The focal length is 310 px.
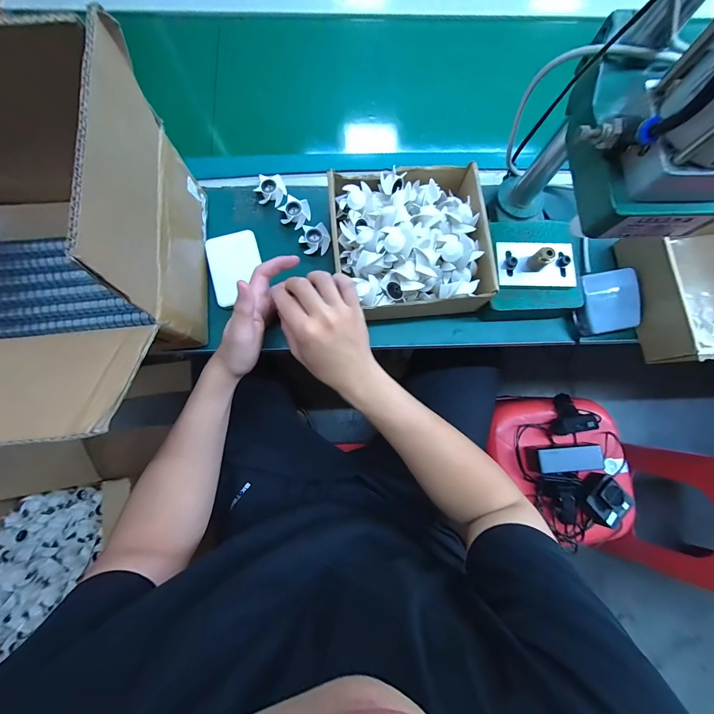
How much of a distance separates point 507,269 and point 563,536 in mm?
537

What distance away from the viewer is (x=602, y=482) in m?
0.60

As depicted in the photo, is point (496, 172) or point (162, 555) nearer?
point (162, 555)

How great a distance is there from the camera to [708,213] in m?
0.24

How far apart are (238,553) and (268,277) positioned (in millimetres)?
306

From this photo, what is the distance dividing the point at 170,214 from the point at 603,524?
0.88m

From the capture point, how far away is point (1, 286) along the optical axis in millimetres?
395

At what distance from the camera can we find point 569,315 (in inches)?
17.42

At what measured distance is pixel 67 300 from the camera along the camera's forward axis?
398 mm

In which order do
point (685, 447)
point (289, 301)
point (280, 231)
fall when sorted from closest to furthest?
point (289, 301) → point (280, 231) → point (685, 447)

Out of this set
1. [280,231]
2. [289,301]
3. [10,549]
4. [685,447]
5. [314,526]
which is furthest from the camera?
[685,447]

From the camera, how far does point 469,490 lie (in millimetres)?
359

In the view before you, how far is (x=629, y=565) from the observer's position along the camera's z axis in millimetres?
938

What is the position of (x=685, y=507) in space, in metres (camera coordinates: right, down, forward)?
(1.082, 0.494, 1.022)

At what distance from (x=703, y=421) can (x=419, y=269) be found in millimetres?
1379

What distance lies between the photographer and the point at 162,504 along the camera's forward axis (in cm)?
35.5

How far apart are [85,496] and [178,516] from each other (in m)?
0.54

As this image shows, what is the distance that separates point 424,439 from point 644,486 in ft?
4.51

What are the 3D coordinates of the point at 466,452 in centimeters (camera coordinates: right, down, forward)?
(12.9, 11.2, 36.5)

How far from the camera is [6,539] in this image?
65.1 centimetres

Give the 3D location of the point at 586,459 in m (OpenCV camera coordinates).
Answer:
(0.444, 0.199, 0.602)

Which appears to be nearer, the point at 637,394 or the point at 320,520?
the point at 320,520
